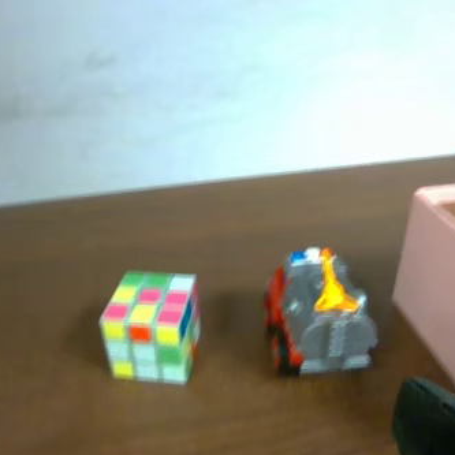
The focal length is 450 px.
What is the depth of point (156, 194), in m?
0.606
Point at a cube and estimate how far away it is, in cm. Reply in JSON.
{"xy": [149, 321], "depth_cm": 29.8}
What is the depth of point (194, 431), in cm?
28.8
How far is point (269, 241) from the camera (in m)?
0.477
